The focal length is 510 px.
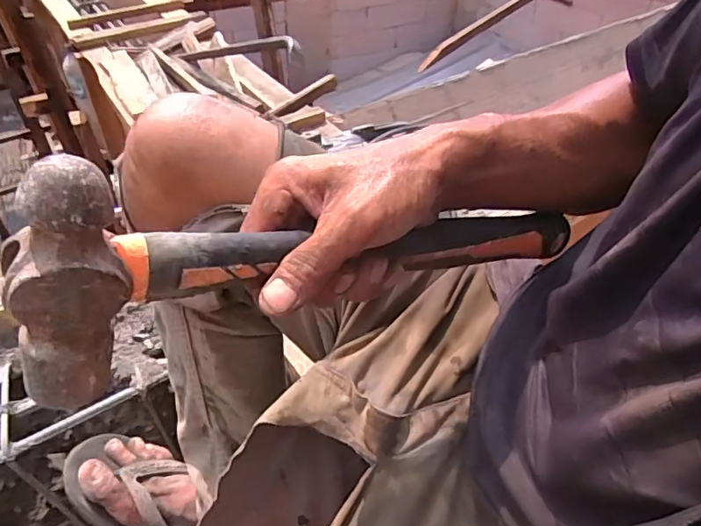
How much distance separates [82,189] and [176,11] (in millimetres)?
1449

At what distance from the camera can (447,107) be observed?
1.235 meters

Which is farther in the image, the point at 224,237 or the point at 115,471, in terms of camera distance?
the point at 115,471

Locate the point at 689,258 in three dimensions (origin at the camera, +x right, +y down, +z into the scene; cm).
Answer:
(14.7, -0.2, 22.6)

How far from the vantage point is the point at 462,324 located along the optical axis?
43.9 cm

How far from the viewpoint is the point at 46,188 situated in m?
0.186

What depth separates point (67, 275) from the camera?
0.199 meters

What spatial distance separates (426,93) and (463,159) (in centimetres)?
99.3

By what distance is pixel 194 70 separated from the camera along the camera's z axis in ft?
3.754

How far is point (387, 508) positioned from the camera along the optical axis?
36.5cm

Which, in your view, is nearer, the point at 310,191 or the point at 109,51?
the point at 310,191

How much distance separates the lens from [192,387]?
478 mm

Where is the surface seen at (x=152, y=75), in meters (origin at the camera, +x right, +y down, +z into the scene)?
(-0.437, -0.412, 1.125)

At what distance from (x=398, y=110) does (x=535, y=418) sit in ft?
3.230

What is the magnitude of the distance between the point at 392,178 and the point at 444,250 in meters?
0.078

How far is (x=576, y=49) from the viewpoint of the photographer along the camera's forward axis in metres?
1.441

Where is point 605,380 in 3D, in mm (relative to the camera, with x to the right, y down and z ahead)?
(137, 63, 278)

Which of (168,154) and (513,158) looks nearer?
(513,158)

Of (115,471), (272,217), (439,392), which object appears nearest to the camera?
(272,217)

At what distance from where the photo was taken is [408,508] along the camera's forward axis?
0.364 m

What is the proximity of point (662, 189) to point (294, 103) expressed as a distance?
84.4 cm

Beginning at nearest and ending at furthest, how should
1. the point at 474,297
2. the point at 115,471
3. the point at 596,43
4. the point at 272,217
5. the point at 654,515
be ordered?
1. the point at 654,515
2. the point at 272,217
3. the point at 474,297
4. the point at 115,471
5. the point at 596,43

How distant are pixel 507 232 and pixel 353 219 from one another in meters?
0.150
